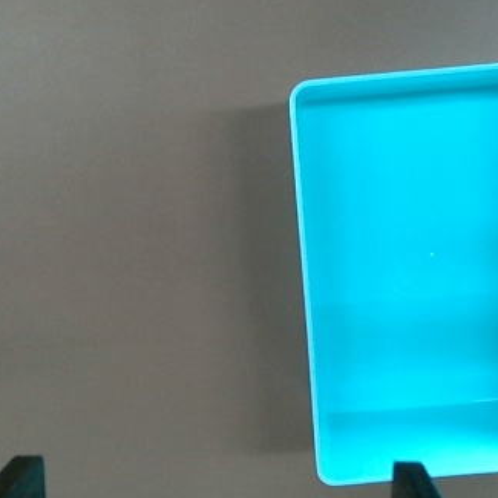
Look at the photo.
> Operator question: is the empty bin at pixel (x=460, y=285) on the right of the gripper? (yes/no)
Yes.
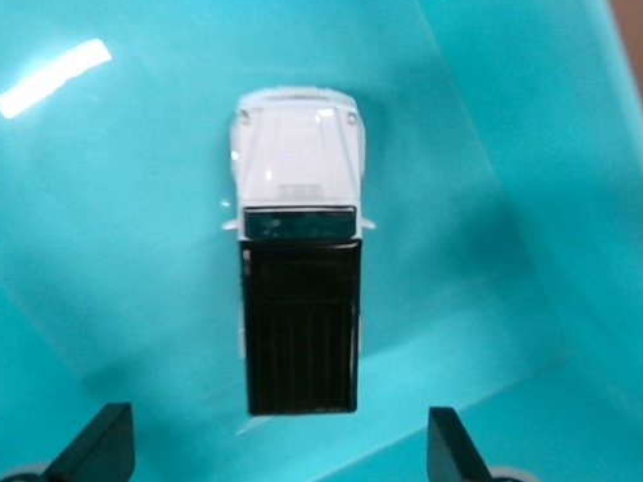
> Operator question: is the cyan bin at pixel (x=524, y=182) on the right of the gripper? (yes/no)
Yes.
